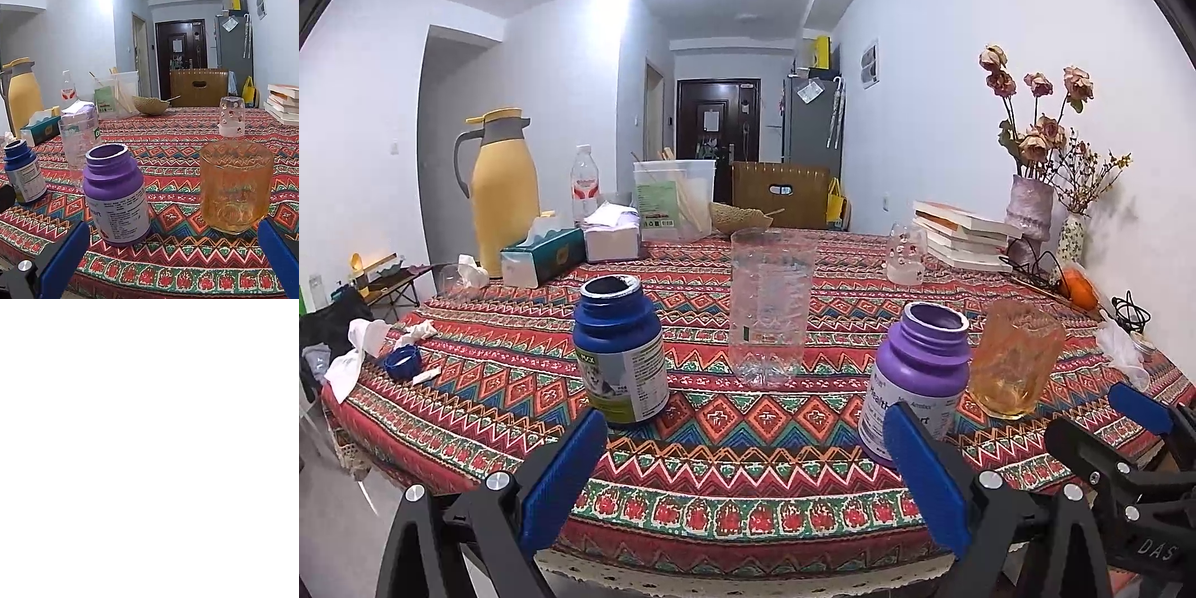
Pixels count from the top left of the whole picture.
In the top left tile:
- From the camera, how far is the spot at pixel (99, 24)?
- Approx. 260.2 centimeters
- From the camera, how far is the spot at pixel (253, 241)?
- Approx. 18.1 centimeters
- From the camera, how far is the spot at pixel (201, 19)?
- Approx. 407.0 centimeters
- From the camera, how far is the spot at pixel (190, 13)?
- Approx. 406.7 centimeters
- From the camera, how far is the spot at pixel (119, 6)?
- Approx. 269.5 centimeters
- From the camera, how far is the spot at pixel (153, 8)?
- Approx. 421.2 centimeters
